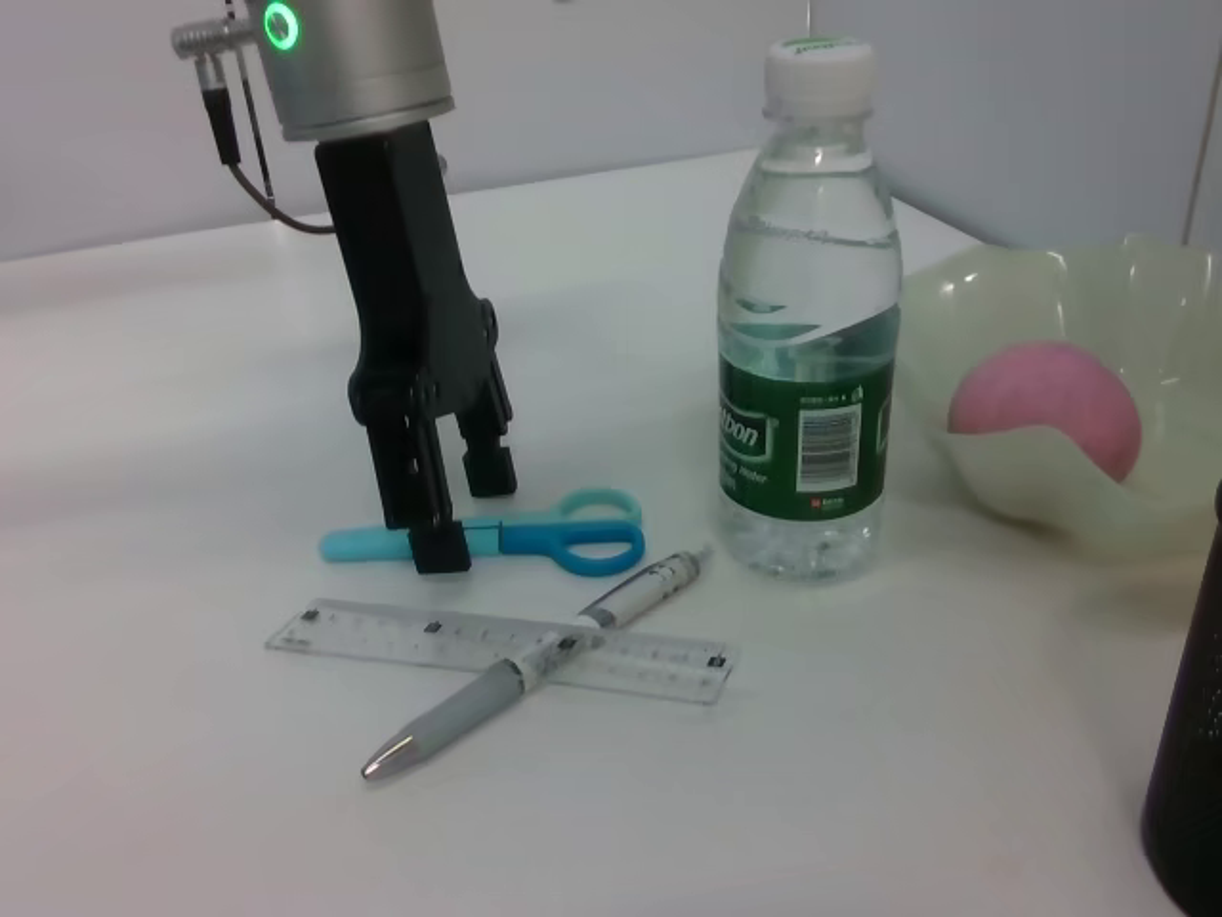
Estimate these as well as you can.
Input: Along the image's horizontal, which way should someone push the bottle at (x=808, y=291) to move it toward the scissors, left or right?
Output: left
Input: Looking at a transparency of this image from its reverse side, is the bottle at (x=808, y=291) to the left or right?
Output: left
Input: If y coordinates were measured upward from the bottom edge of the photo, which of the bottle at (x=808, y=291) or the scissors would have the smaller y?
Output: the scissors
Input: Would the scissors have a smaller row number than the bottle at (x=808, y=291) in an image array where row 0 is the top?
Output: no
